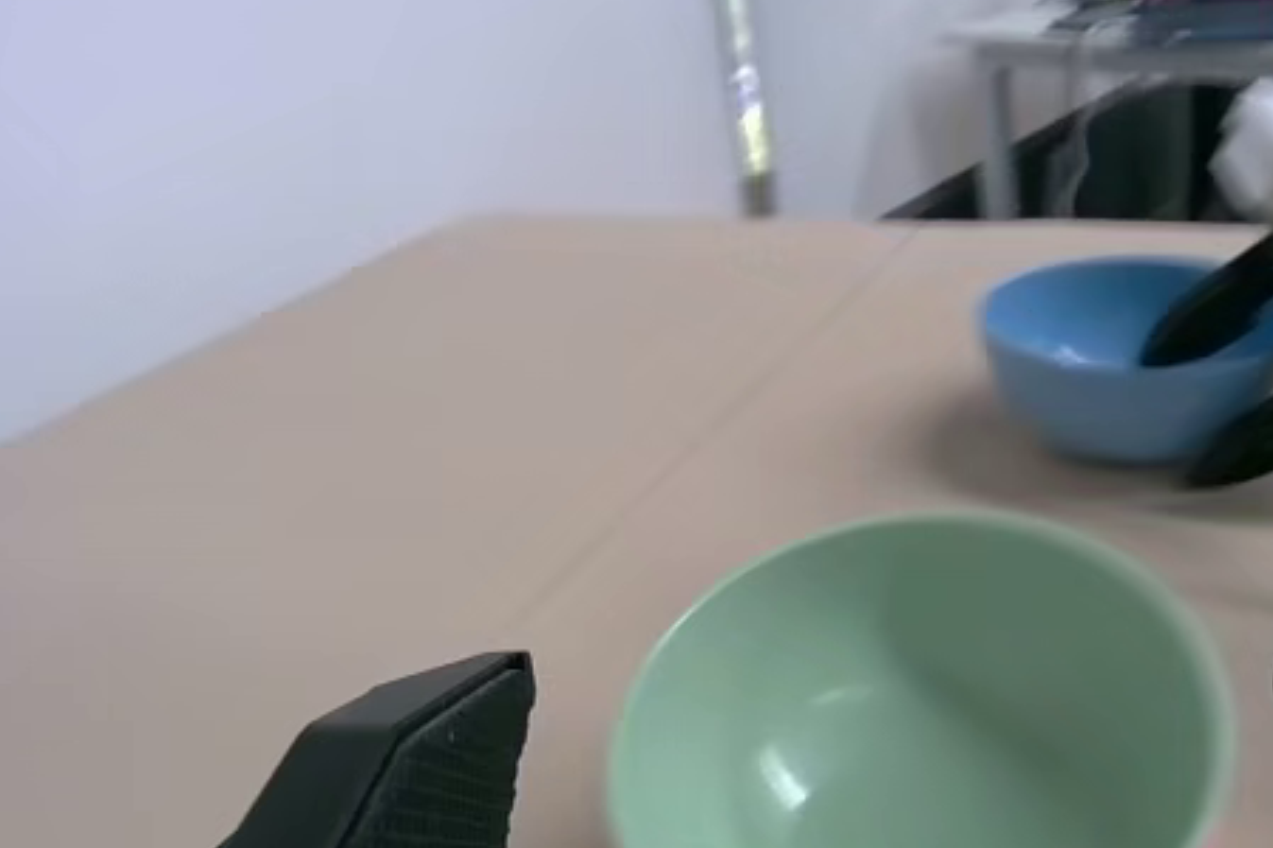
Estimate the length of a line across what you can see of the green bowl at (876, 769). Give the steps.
True size ≈ 12.9 cm
Endpoints: (607, 785), (1232, 750)
Size in the image = √((1232 - 607)² + (785 - 750)²) = 626 px
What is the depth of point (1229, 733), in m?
0.222
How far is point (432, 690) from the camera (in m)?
0.085
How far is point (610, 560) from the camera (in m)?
0.439
